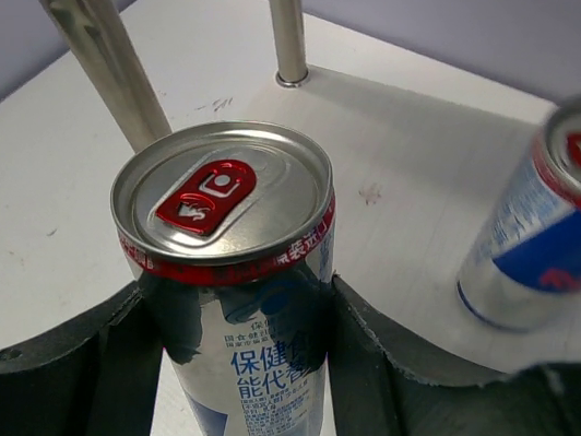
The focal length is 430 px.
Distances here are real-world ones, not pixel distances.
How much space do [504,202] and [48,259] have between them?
0.369 m

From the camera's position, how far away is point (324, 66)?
18.75 inches

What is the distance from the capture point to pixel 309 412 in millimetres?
144

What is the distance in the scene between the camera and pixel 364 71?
0.465 meters

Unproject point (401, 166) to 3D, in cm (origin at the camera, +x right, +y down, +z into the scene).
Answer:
(8.0, -3.7, 31.7)

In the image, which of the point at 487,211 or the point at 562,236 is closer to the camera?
the point at 562,236

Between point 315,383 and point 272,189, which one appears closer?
point 272,189

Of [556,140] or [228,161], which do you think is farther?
[556,140]

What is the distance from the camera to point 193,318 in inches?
3.88

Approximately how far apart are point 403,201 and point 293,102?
130 millimetres

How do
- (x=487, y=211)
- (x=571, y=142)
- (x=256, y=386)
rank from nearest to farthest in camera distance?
(x=256, y=386), (x=571, y=142), (x=487, y=211)

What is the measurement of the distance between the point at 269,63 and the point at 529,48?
25.6 centimetres

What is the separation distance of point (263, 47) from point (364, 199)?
28.5 centimetres

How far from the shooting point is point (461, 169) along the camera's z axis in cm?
31.1

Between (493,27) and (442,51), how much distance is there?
0.189ft

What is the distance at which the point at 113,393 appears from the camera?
0.088m

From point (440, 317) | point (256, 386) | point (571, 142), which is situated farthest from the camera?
point (440, 317)

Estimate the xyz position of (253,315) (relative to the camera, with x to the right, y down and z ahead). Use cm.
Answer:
(-0.9, 2.3, 9.9)

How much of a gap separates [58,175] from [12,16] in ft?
0.717

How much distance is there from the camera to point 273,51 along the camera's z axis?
1.630ft

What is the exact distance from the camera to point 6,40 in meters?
0.494

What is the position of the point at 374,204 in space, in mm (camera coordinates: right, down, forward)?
(58, -9, 302)

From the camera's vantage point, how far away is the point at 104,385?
3.26 inches
